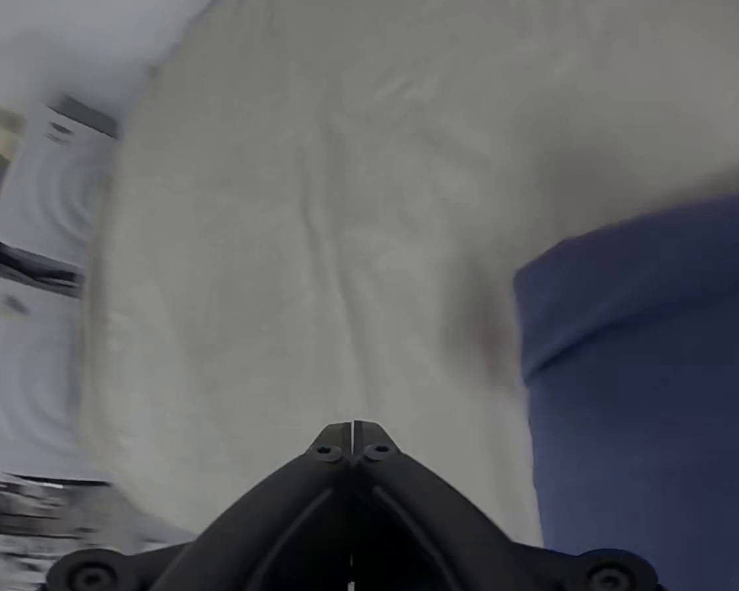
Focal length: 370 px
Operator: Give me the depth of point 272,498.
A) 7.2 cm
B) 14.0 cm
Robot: A)
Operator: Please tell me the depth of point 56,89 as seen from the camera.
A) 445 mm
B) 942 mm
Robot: B)
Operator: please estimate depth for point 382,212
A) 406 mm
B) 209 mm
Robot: B)
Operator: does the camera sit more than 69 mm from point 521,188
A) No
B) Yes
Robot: B)
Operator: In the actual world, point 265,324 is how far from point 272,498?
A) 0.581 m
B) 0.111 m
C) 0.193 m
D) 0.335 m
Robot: C)
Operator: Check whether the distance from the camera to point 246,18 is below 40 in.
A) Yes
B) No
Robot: A)
